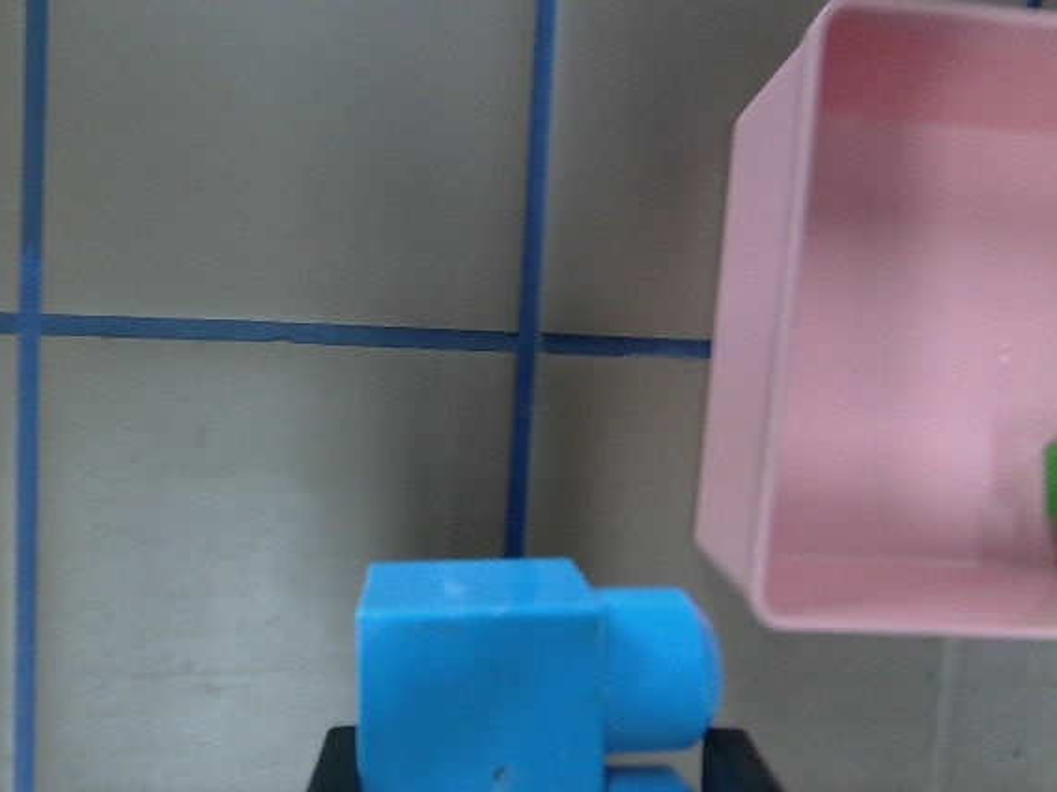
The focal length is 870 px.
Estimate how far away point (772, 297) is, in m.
0.364
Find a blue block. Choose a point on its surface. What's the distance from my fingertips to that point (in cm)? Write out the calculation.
Where the fingertips would meet: pixel (546, 762), depth ≈ 16.0 cm
Blue block: pixel (505, 673), depth ≈ 12.8 cm
Ahead = object depth - fingertip depth = 12.8 - 16.0 = -3.2 cm
Right of the fingertips ≈ -0.9 cm
Down from the fingertips ≈ -2.5 cm
Distance = sqrt(ahead^2 + right^2 + down^2) = sqrt((-3.2)^2 + (-0.9)^2 + (-2.5)^2) = 4.2 cm
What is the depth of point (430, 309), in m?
0.428
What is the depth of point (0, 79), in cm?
40.3
